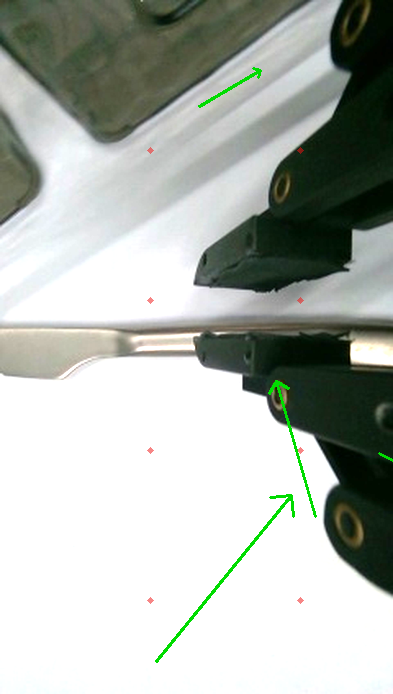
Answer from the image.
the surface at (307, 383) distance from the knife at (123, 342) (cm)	9.0
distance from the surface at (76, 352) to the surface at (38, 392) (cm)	2.4
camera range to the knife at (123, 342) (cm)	13.8
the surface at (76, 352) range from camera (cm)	14.2
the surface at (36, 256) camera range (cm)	14.0
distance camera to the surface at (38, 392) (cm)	14.7
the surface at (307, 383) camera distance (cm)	6.2
